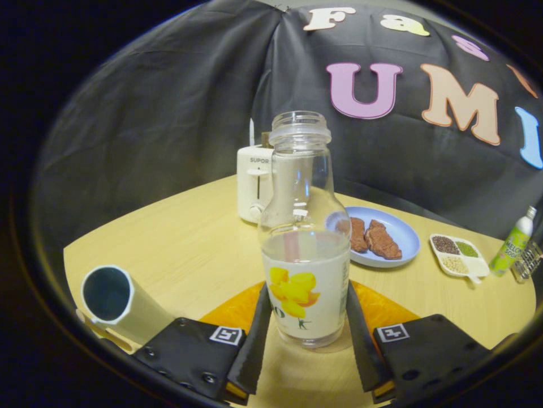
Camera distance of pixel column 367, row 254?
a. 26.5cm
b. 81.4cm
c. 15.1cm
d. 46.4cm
a. 26.5cm
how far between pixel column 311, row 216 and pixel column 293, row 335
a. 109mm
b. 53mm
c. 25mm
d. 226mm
a. 109mm
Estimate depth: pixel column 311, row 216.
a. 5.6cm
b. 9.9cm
b. 9.9cm
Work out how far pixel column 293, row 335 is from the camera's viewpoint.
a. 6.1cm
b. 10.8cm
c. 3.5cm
b. 10.8cm
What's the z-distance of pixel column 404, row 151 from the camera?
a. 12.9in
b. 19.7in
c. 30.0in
b. 19.7in
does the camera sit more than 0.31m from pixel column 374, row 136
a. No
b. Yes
b. Yes
